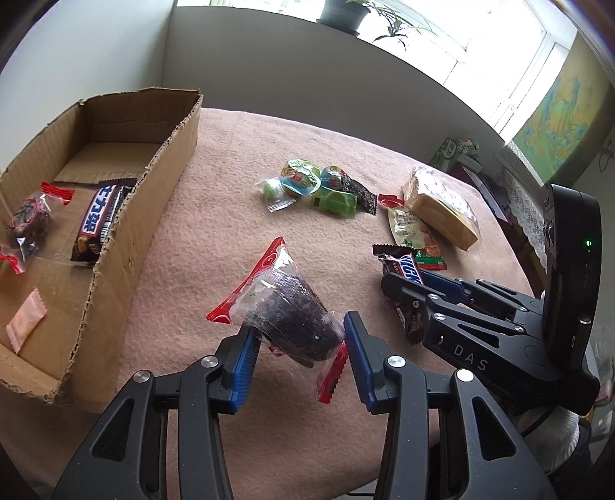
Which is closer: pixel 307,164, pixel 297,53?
pixel 307,164
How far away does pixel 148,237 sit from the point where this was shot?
13.3 centimeters
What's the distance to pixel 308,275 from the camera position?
17.1 centimeters
